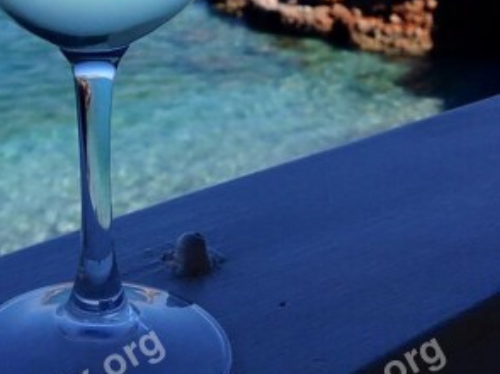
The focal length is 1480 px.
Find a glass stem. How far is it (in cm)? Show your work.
Location: (97, 189)
Edge pixels: (94, 60), (97, 311)
Size in pixels = sqrt((97 - 94)^2 + (311 - 60)^2) = 251 px
Actual size: about 6.9 cm
Distance from the camera = focal length * actual size / size in pixels = 1480 * 6.9 / 251 = 40.7 cm
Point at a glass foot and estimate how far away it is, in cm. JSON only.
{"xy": [96, 362], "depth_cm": 39.9}
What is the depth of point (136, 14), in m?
0.40
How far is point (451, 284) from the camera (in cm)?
42.9
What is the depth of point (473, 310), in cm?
41.3
